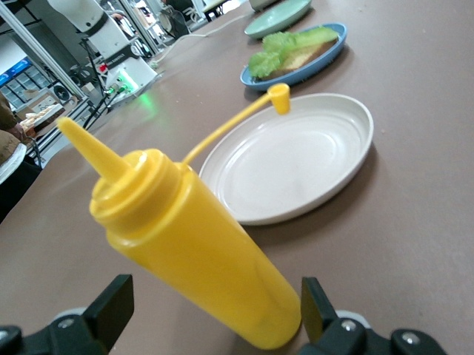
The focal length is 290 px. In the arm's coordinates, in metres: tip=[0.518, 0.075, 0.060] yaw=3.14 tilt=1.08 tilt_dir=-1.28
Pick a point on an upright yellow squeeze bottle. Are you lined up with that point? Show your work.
Upright yellow squeeze bottle: at (192, 245)
Spot straight below the gripper: (219, 282)
Error right in the picture: about 0.021 m (as if seen from straight overhead; perspective puts the point's pixel left of the landing spot)
Error up in the picture: about -0.017 m (as if seen from straight overhead; perspective puts the point's pixel above the landing spot)
Picture right, in the arm's axes = (cos(yaw), sin(yaw)) = (cos(3.14), sin(3.14)) = (-1.000, 0.002)
Picture up, in the arm's axes = (-sin(yaw), cos(yaw)) = (-0.002, -1.000)
Move = error right * picture right + error up * picture up = 0.021 * (-1.000, 0.002) + (-0.017) * (-0.002, -1.000) = (-0.021, 0.017) m
Goal = tip + move = (0.518, 0.075) + (-0.021, 0.017) = (0.497, 0.092) m
Distance to move = sqrt((-0.021)^2 + 0.017^2) = 0.027 m
Lined up (within 0.02 m)? 0.027 >= 0.02, so no
